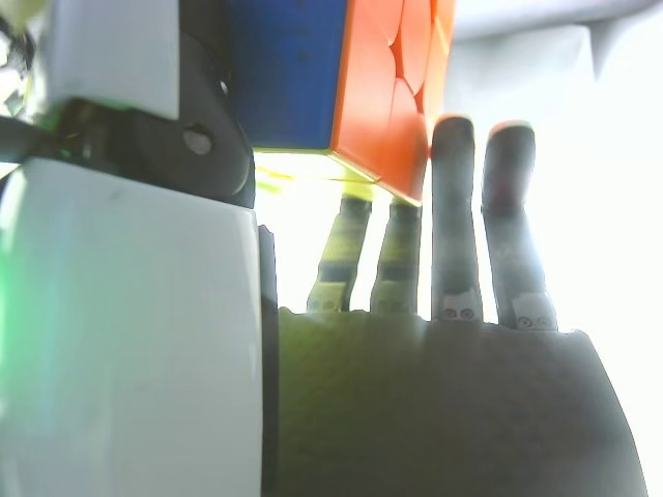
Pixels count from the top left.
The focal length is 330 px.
Operator: How far does pixel (482, 27) lie from the point of view of this shot?
Robot: Looks like 29.0 cm.
Operator: Is the separation between pixel (558, 182) and the camera under 18 cm?
Robot: no
Operator: I want to know how far pixel (530, 71) is from pixel (589, 293).
Robot: Somewhere around 20.2 cm.
Operator: Give me the range from the camera to pixel (614, 61).
Robot: Approximately 26.1 cm.
Operator: Tell me the distance from the camera to pixel (638, 256).
Robot: Approximately 26.5 cm.
